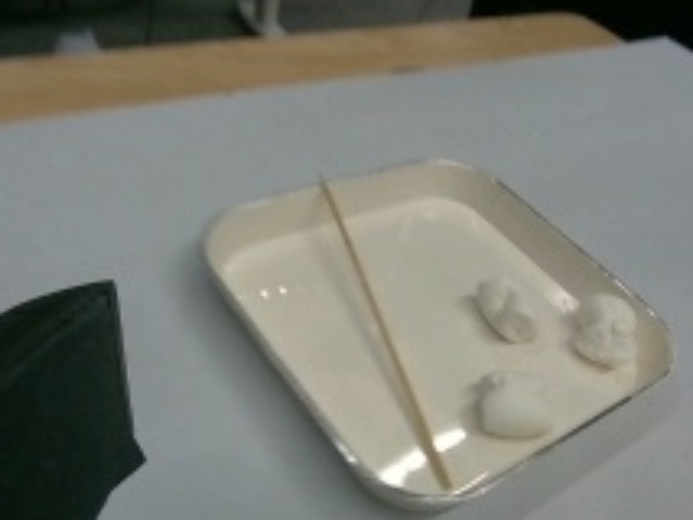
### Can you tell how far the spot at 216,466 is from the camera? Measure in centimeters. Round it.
22cm

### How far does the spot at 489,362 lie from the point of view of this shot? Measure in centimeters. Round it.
27cm

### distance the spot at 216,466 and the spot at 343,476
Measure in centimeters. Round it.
4cm

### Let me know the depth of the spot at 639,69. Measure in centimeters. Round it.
51cm

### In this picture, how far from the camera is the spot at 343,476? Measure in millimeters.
226mm

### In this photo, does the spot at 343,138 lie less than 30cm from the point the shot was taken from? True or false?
False

